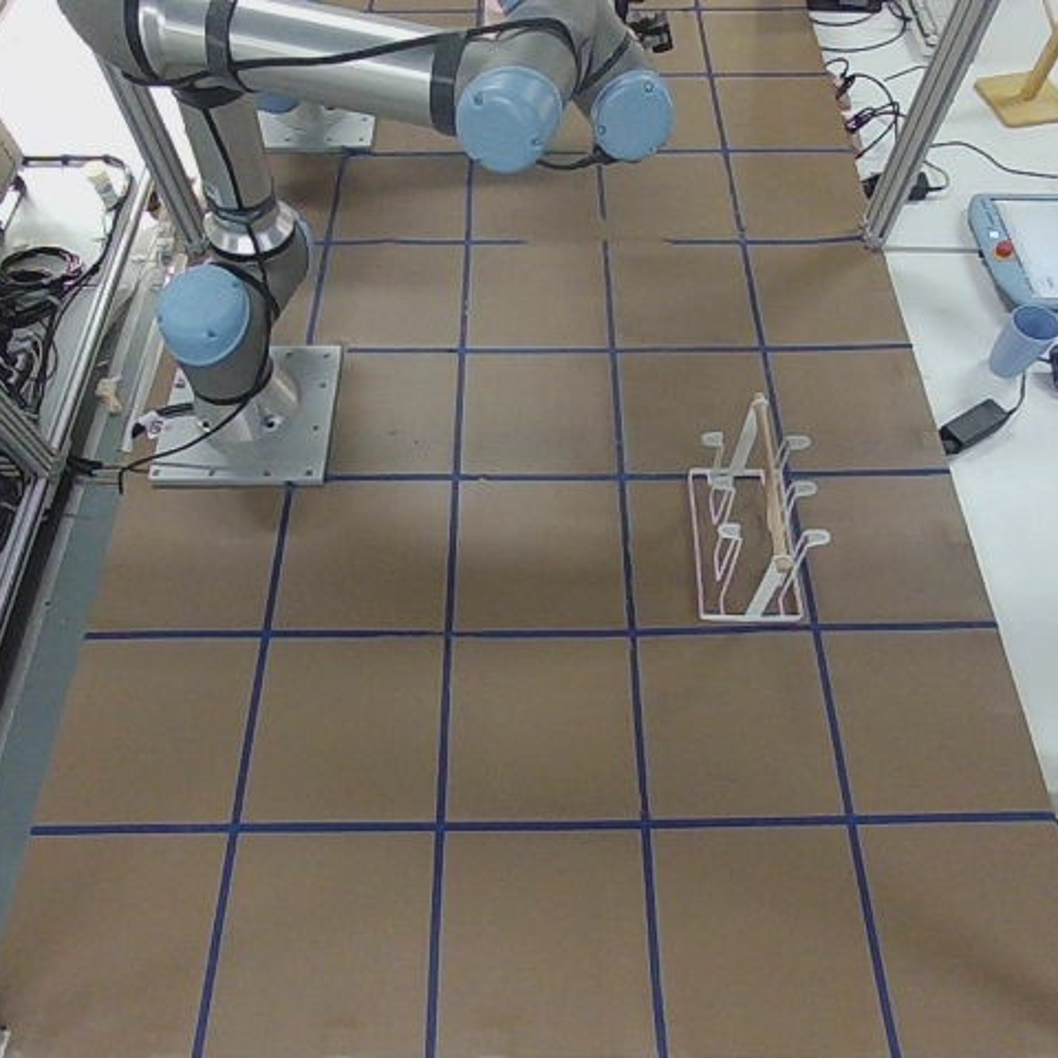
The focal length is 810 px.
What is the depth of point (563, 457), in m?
1.195
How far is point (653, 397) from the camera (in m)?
1.251
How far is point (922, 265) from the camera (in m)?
1.492
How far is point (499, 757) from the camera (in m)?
0.984
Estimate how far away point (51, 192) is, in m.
2.451
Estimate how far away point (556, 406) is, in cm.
124.4
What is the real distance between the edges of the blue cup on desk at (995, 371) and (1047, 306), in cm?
12.5
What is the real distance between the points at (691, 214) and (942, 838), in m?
1.060
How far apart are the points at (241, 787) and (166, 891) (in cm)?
12.9
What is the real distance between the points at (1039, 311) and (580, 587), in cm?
89.9
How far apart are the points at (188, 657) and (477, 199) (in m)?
0.931
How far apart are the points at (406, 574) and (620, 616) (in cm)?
29.4
